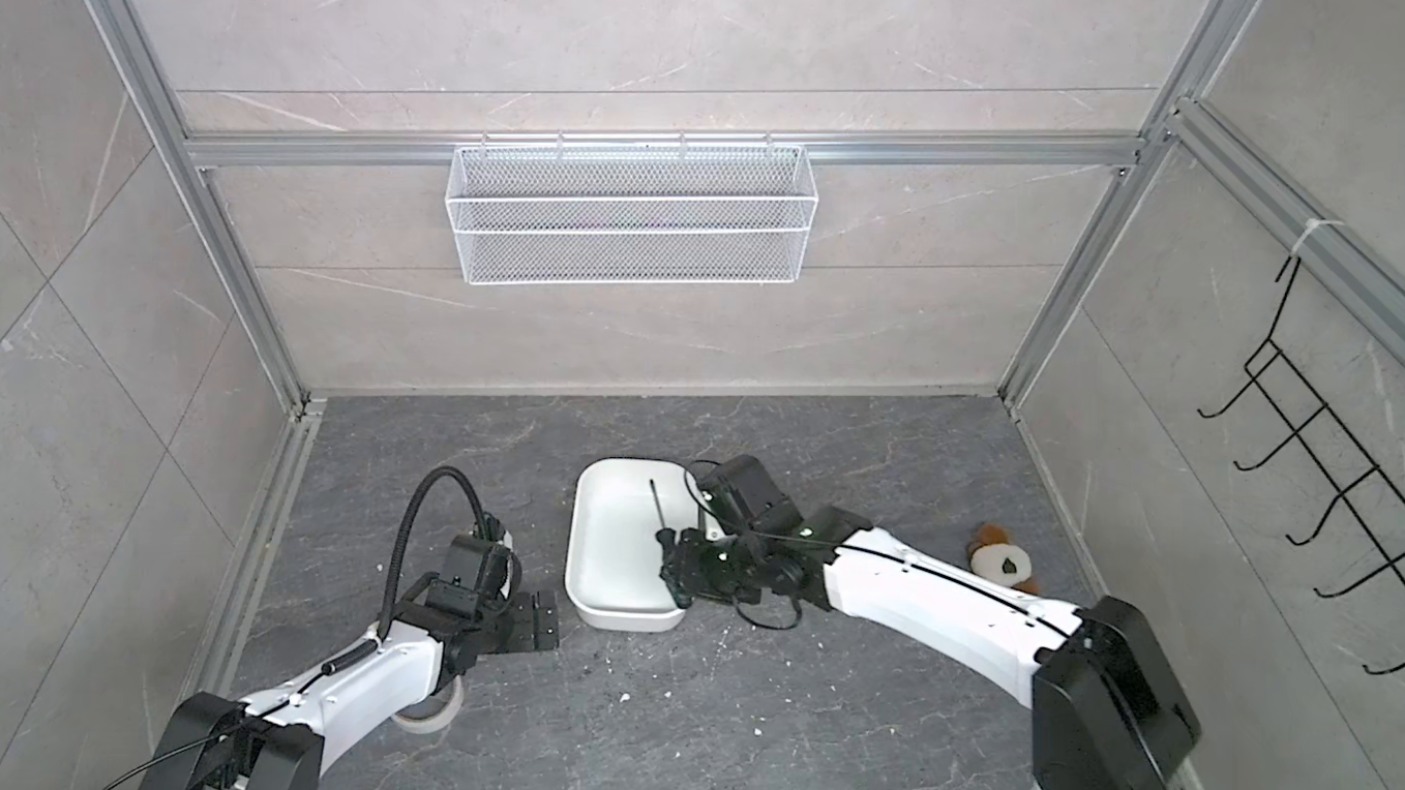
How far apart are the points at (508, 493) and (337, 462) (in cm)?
27.3
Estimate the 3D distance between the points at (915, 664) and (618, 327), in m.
0.63
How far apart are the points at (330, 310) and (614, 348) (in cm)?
43.4
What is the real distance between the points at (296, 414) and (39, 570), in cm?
54.4
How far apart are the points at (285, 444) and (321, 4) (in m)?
0.66
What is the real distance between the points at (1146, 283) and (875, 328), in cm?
34.8
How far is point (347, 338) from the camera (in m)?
1.18
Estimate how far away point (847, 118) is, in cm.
92.3
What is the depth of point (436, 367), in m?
1.23
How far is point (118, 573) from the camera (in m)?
0.83
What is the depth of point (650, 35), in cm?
84.0
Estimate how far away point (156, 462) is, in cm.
91.5
